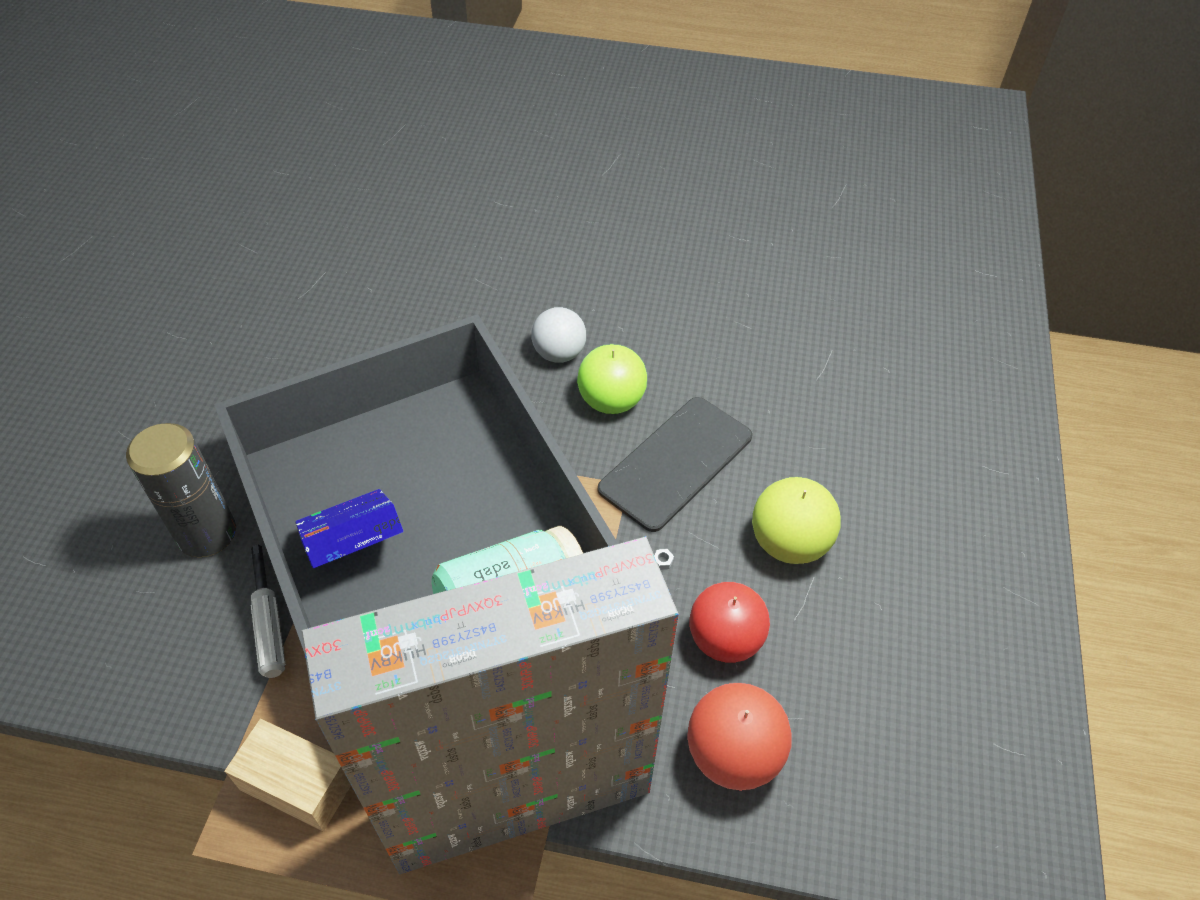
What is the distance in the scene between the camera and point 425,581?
885mm

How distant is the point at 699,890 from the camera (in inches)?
51.41

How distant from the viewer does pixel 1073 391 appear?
1.84m

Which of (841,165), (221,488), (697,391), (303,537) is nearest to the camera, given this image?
(303,537)

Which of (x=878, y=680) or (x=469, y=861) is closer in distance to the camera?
(x=469, y=861)

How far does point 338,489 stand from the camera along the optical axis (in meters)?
0.94

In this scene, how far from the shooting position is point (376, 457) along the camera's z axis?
38.07 inches

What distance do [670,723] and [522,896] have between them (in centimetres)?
17.5

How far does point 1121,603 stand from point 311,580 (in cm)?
128.3

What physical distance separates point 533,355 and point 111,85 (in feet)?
2.49

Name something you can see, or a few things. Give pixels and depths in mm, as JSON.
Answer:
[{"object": "block", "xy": [289, 774], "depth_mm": 740}, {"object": "screwdriver", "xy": [266, 621], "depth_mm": 839}]

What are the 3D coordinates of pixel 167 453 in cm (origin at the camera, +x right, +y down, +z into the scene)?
(-34.8, 0.3, 80.4)

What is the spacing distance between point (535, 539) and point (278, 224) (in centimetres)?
59.4

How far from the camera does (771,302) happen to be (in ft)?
3.64

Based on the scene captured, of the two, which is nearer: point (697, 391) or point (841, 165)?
point (697, 391)

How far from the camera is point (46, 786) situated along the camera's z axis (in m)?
1.38

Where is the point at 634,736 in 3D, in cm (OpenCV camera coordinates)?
(2.3, 19.2, 66.9)

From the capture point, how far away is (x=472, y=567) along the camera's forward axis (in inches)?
30.81
